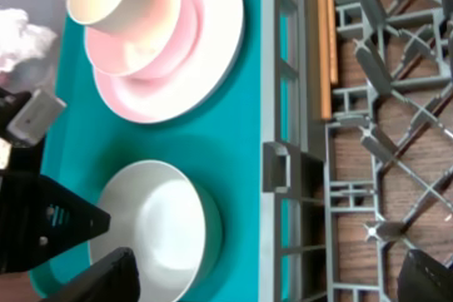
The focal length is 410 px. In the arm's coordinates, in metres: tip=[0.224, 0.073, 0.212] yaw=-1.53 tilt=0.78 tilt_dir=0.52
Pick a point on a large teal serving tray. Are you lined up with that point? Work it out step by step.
Large teal serving tray: pixel (204, 142)
Where the gripper would land, going straight down: (388, 241)
Error right in the image ≈ -0.168 m
Error up in the image ≈ 0.084 m
Image right, in the arm's axes = (cos(yaw), sin(yaw)) = (cos(-1.53), sin(-1.53)) = (0.041, -0.999)
Image up, in the arm's axes = (-sin(yaw), cos(yaw)) = (0.999, 0.041)
Move = error right × image right + error up × image up = -0.168 × (0.041, -0.999) + 0.084 × (0.999, 0.041) = (0.077, 0.171) m
Target = tip + move = (0.224, 0.073) + (0.077, 0.171) = (0.301, 0.244) m
Distance to move = √(0.077² + 0.171²) = 0.188 m
Lined up (within 0.02 m)? 0.188 ≥ 0.02, so no
